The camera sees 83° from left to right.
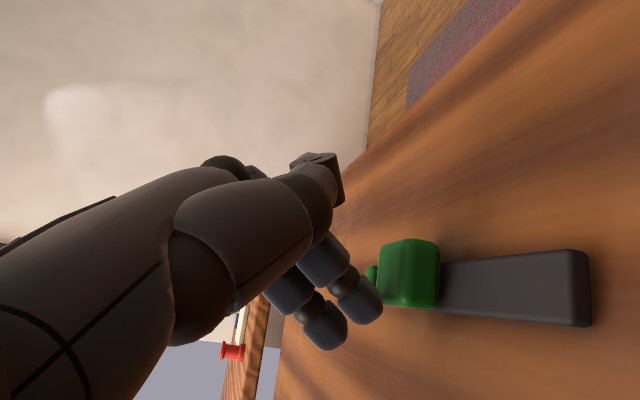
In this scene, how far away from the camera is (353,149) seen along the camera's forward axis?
112.23 inches

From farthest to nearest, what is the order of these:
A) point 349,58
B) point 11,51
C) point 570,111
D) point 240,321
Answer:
point 349,58 → point 11,51 → point 240,321 → point 570,111

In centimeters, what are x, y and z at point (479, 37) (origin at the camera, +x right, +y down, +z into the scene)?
(68.7, -70.0, 157.0)

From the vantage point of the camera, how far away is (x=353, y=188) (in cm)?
31.4

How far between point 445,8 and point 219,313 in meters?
2.330

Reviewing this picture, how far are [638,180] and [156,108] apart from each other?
279.5cm

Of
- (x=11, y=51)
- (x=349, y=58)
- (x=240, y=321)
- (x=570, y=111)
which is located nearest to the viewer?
(x=570, y=111)

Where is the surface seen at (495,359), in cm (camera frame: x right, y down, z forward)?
(5.9, 5.4, 12.3)

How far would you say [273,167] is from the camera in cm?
264.9

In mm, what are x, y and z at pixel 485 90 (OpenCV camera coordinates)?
(72, -47, 158)

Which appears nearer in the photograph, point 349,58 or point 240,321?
point 240,321

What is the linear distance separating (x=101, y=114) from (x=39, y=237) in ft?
9.221

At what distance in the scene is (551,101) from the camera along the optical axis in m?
0.121

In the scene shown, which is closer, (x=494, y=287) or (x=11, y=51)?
(x=494, y=287)

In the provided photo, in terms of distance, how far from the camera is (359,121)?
9.587 feet

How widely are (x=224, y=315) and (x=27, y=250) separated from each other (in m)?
0.036

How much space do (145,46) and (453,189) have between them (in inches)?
117.29

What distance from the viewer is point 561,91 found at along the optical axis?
118mm

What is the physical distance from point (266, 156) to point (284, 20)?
46.59 inches

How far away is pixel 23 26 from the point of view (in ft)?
7.955

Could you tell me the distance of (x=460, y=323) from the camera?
14.4cm

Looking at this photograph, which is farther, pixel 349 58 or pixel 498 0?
pixel 349 58

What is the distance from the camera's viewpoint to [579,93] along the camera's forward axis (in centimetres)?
11.1
